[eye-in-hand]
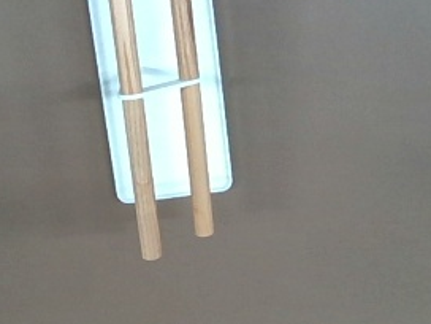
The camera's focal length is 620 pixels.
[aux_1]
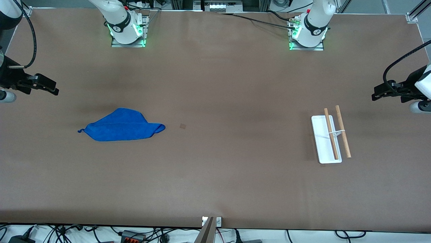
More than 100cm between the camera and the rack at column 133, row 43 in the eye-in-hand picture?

No

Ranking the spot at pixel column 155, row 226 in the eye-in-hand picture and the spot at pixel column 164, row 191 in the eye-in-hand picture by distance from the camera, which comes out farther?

The spot at pixel column 164, row 191 in the eye-in-hand picture

